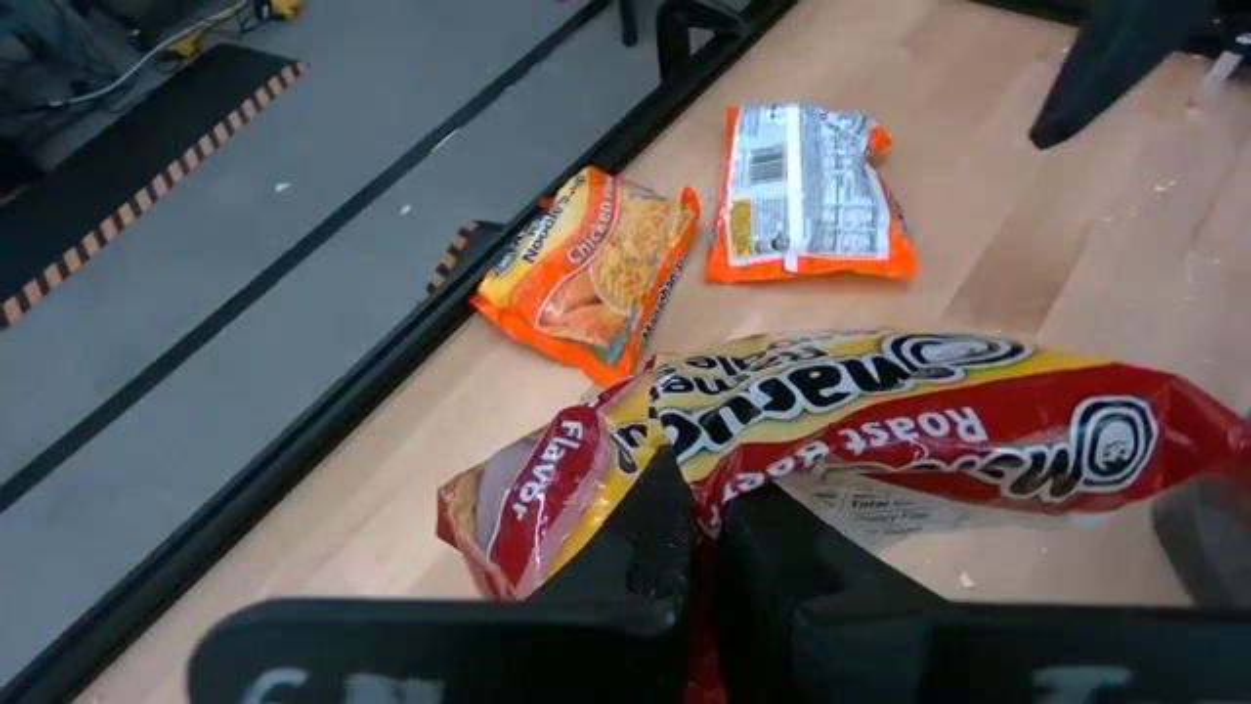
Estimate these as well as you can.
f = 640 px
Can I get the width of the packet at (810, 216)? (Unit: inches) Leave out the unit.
4.1

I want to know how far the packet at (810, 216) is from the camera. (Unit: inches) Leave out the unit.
15.3

